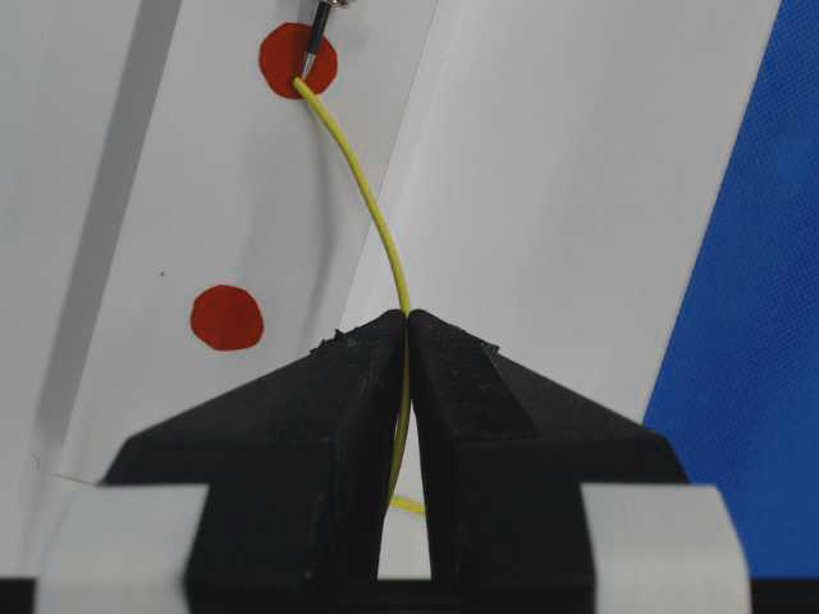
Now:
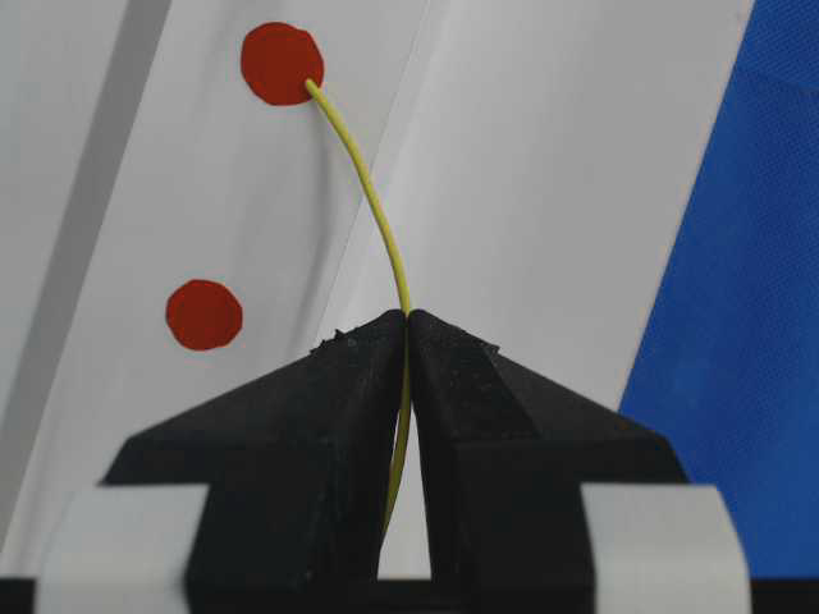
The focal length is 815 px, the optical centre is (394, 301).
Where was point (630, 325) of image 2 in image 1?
[724, 102]
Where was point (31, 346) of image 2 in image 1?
[121, 108]
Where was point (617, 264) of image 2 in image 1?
[711, 37]
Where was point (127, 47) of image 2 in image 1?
out of view
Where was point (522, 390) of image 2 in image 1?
on the gripper
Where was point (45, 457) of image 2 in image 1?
[143, 204]
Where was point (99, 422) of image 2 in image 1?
[196, 169]
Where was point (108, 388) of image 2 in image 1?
[204, 133]
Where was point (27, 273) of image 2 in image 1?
[115, 32]
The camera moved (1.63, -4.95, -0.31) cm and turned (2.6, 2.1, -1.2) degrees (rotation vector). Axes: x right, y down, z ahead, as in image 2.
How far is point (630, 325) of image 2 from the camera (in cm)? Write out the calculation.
Match in image 1: (724, 102)
Lens distortion: small
Corrected for the turn = (724, 102) rotated by (-2.6, -2.1, 1.2) degrees = (690, 150)
Shift in y = 150 - 325 = -175 px
Pixels from centre = 150 - 301 = -151 px
Depth = (focal length * move down - pixels from centre * move ahead) / shift = (815 * (-4.95) - (-151) * (-0.31)) / (-175) = (-4034.25 - 46.81) / (-175) = -4081.06 / (-175) = 23.3 cm
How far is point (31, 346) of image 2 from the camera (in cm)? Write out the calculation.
Match in image 1: (121, 108)
Lens distortion: small
Corrected for the turn = (121, 108) rotated by (-2.6, -2.1, 1.2) degrees = (94, 138)
Shift in y = 138 - 346 = -208 px
Pixels from centre = 138 - 301 = -163 px
Depth = (focal length * move down - pixels from centre * move ahead) / shift = (815 * (-4.95) - (-163) * (-0.31)) / (-208) = (-4034.25 - 50.53) / (-208) = -4084.78 / (-208) = 19.6 cm
